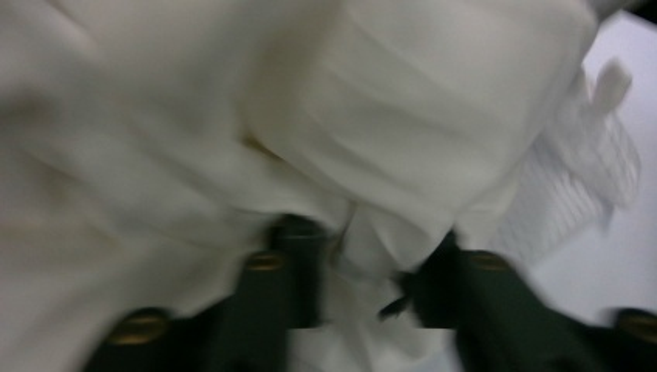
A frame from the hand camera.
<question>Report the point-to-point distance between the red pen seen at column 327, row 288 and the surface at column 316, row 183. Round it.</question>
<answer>This image doesn't seem to have a red pen in it.</answer>
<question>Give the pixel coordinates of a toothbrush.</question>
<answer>There isn't a toothbrush in this view.</answer>
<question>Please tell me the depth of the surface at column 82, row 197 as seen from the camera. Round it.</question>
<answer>Approx. 11 cm.</answer>
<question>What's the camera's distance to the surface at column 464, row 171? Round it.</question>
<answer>Approx. 9 cm.</answer>
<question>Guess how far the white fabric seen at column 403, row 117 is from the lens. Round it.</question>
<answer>Approx. 9 cm.</answer>
